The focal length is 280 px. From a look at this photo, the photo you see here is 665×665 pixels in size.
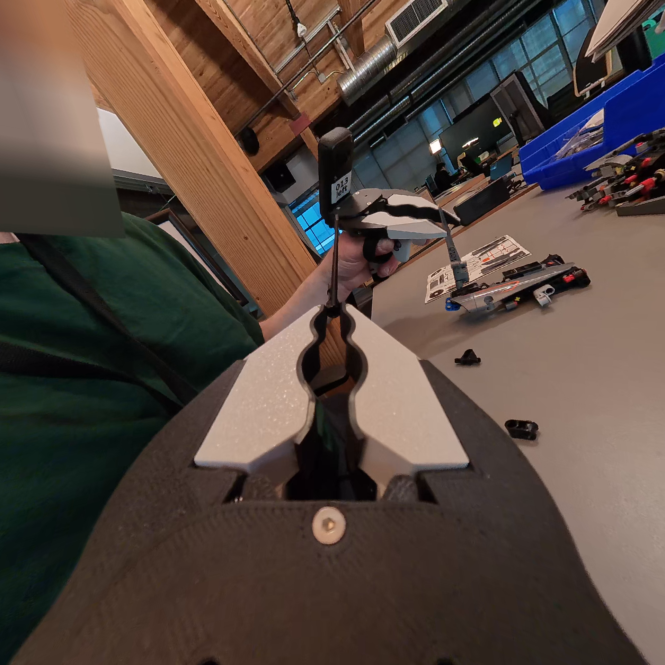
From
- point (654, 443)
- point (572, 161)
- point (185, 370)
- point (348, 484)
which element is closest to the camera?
point (654, 443)

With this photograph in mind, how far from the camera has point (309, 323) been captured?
0.371 ft

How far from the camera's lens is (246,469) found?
0.063m

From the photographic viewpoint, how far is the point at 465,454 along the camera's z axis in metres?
0.066

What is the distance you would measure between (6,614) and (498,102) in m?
2.132

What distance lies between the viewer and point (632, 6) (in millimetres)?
309

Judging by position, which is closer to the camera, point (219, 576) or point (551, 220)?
point (219, 576)

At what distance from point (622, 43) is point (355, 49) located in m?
4.718

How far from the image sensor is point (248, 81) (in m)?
3.773

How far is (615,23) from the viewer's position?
1.083ft

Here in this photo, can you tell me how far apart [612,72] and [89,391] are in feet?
11.799

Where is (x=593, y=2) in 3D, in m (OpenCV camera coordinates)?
(4.501, -5.688, 4.806)

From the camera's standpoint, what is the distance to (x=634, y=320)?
0.612 ft

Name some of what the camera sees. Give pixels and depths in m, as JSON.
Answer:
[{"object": "thin black rod", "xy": [334, 259], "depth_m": 0.168}, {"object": "green sleeve", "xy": [156, 299], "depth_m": 0.290}, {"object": "printed sticker sheet", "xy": [478, 266], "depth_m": 0.443}, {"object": "thin grey beam", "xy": [451, 251], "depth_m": 0.311}]

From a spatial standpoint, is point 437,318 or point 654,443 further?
point 437,318

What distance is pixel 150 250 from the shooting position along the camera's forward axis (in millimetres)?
341

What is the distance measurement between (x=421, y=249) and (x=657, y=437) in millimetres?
740

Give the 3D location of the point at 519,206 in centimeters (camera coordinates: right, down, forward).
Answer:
(41.0, -27.5, 61.2)
